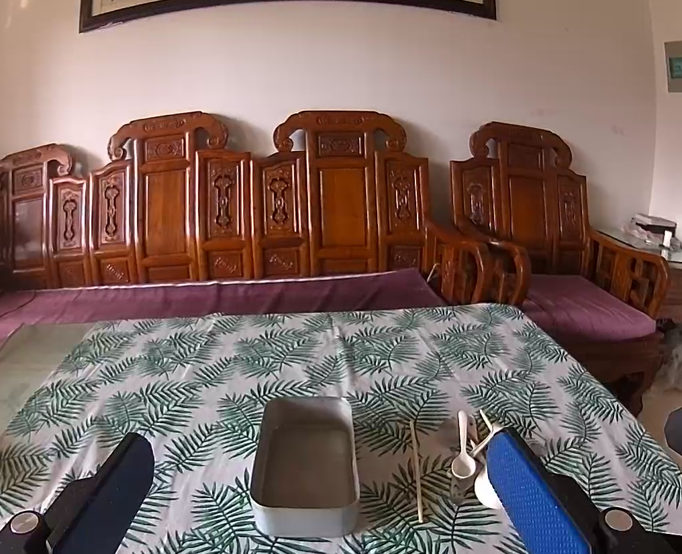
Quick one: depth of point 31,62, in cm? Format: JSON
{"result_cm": 132.4}
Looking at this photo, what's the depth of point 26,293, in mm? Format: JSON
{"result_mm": 1421}
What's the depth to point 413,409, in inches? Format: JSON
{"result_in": 24.8}
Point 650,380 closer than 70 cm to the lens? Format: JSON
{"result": false}
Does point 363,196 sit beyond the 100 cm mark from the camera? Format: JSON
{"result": true}
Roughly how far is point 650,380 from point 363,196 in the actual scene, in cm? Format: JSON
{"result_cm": 136.6}
